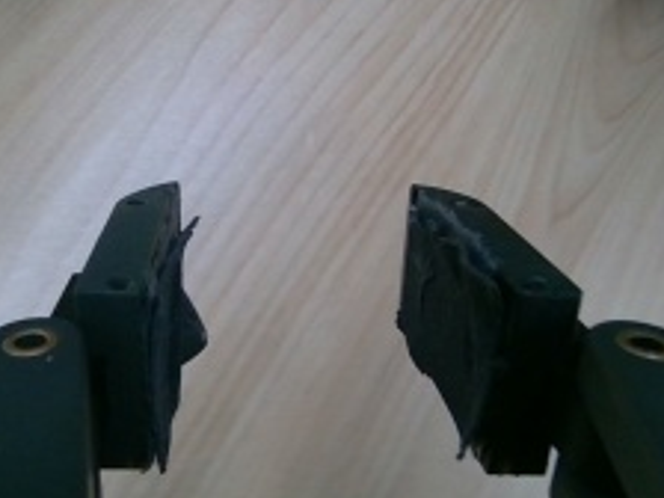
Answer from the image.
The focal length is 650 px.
**Question:** I'd like the distance from the camera to pixel (x=505, y=327). Report lengths in centimetres. Roughly is fine.
**Answer:** 8

**Question:** I'd like the distance from the camera to pixel (x=437, y=37). Report lengths in centimetres. Roughly is fine.
**Answer:** 23

**Question:** I'd like the distance from the camera to pixel (x=200, y=303). Report lengths in centimetres. Roughly is fine.
**Answer:** 17

**Question:** I'd like the distance from the camera to pixel (x=659, y=366). Report lengths in centimetres. Roughly is fine.
**Answer:** 7

**Question:** I'd like the distance from the camera to pixel (x=105, y=75). Report lengths in centimetres. Roughly is fine.
**Answer:** 19

**Question:** I'd like the distance from the camera to pixel (x=256, y=428). Report lengths in centimetres. Roughly is fine.
**Answer:** 17

**Question:** What depth does the camera see pixel (x=253, y=37) at in centimetres? Roughly is fine.
**Answer:** 21

